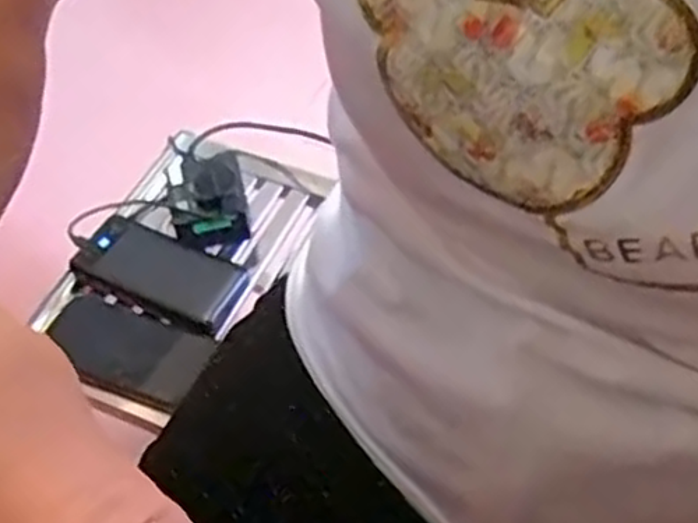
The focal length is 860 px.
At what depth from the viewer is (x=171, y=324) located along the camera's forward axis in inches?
30.29

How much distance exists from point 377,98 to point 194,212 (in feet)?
1.793

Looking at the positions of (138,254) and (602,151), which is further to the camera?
(138,254)

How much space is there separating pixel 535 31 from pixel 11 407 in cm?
17.3

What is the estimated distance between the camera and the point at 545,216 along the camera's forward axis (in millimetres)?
260

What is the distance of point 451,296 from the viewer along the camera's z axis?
334 millimetres

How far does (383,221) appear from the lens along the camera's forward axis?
0.360 metres

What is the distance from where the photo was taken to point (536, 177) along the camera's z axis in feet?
0.836

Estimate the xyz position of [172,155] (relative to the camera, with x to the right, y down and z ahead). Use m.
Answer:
(-0.185, -0.111, 0.919)

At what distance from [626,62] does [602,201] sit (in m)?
0.041

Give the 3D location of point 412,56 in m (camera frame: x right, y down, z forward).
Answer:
(0.019, -0.061, 0.256)

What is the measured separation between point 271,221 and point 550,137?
24.91 inches

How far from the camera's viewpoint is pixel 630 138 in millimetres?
235

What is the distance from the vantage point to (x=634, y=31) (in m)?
0.225

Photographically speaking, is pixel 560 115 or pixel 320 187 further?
pixel 320 187

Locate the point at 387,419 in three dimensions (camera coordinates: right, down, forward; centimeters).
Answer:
(1.7, 6.8, 36.6)

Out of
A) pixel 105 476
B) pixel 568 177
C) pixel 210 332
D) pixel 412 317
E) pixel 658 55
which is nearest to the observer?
pixel 105 476

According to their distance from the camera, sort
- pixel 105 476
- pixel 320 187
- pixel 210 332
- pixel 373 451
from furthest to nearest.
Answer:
1. pixel 320 187
2. pixel 210 332
3. pixel 373 451
4. pixel 105 476

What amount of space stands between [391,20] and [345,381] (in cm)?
18.2

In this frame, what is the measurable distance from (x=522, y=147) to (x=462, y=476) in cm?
15.0

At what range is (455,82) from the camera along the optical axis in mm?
252

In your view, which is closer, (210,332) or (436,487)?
(436,487)

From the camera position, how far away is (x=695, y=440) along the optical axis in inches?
11.86
